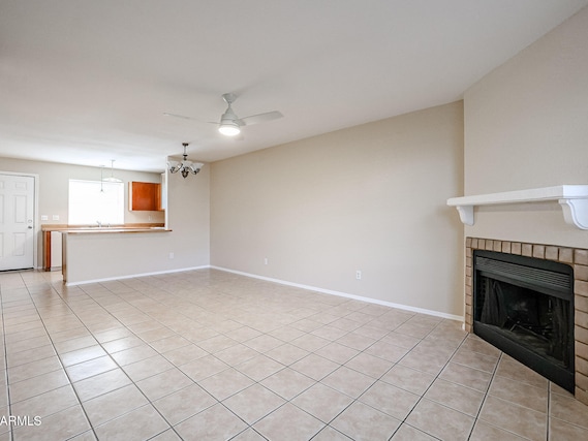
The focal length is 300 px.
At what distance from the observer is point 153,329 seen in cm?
317

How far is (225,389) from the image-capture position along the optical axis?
81.4 inches

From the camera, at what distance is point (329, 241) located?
4618 millimetres

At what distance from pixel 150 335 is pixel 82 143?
387cm

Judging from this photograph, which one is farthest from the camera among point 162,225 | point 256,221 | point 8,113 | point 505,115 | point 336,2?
point 162,225

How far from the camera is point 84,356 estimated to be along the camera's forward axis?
2561 mm

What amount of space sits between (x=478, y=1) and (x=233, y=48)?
5.50 ft

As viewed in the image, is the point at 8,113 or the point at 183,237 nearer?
the point at 8,113

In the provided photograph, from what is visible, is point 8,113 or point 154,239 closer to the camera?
point 8,113

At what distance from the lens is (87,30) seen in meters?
2.08

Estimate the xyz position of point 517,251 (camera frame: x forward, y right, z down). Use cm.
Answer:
(242, 185, 26)

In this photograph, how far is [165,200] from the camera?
6418 millimetres

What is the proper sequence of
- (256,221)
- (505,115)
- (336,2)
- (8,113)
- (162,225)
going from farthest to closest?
(162,225) > (256,221) > (8,113) > (505,115) > (336,2)

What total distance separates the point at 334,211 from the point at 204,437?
3.38 meters

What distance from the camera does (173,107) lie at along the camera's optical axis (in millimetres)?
3524

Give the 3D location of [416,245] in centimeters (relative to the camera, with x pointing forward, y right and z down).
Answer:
(366, 153, 31)

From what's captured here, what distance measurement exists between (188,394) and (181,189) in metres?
5.18

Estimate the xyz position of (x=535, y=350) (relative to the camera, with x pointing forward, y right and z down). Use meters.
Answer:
(2.33, 1.92, 1.04)

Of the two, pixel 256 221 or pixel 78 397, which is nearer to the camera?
pixel 78 397

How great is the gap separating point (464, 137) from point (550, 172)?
1.17m

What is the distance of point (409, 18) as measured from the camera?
76.6 inches

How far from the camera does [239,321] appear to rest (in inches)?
135

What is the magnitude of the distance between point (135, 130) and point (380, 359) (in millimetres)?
4399
